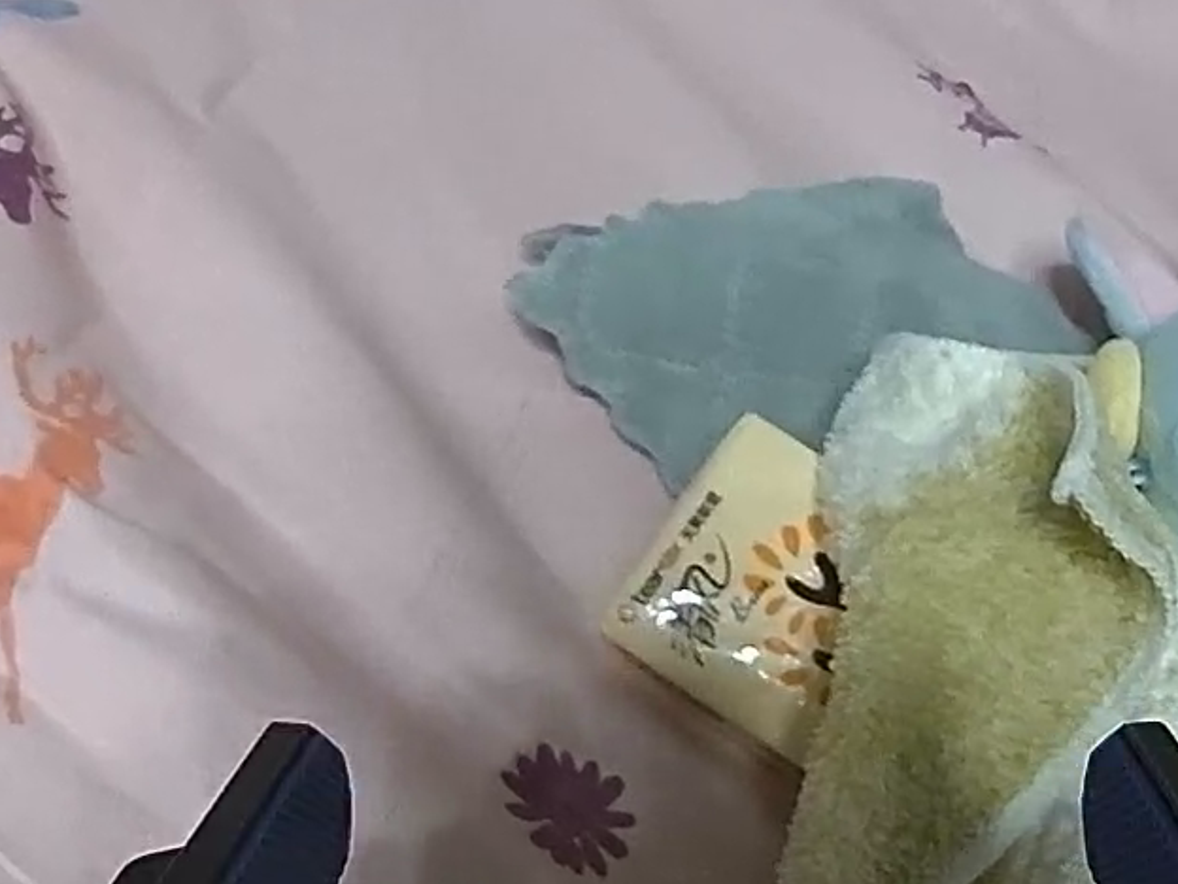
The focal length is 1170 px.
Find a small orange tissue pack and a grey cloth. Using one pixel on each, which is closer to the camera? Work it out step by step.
Small orange tissue pack: pixel (731, 590), depth: about 20.5 cm
Grey cloth: pixel (771, 306), depth: about 26.7 cm
Compare the depths: 20.5 < 26.7
Answer: small orange tissue pack
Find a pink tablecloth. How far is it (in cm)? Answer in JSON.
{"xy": [280, 191], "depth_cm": 26.4}
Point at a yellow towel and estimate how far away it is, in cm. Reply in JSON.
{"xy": [995, 835], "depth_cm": 16.7}
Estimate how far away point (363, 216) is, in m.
0.269
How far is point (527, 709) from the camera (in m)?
0.205
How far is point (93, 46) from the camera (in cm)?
27.5
